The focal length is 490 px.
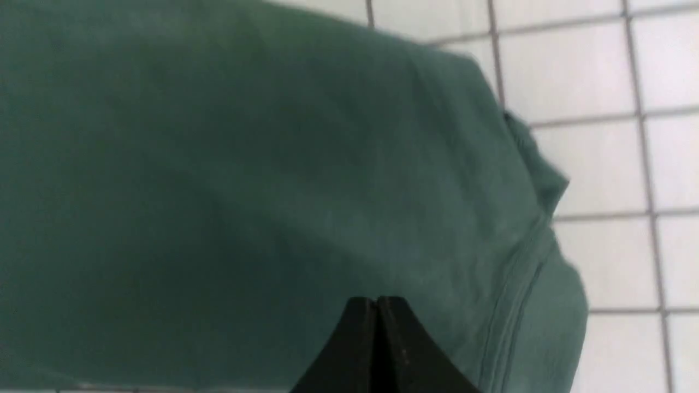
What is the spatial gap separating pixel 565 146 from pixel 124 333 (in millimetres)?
212

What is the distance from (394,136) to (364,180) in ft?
0.074

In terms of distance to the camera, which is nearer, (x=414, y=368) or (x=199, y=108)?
(x=414, y=368)

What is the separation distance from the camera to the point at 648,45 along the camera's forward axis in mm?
189

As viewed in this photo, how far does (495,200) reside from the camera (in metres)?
0.208

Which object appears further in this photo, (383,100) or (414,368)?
(383,100)

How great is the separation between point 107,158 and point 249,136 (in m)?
0.067

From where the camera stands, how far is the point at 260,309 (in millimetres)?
220

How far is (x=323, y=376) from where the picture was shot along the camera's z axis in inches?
3.16

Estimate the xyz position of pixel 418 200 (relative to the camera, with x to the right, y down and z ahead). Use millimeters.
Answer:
(25, -2, 210)

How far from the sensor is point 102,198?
0.742 feet

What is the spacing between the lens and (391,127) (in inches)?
8.32

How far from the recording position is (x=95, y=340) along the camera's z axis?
233mm

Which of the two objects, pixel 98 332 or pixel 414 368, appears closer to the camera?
pixel 414 368

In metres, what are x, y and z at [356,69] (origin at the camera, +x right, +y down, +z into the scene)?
(-0.001, -0.058, 0.210)

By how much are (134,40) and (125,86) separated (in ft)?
0.068

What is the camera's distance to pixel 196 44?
217mm

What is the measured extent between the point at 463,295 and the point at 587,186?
67mm

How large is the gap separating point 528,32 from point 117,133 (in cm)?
18.2

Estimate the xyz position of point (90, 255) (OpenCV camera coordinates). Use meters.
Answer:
(-0.123, 0.023, 0.229)

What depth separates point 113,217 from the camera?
226mm
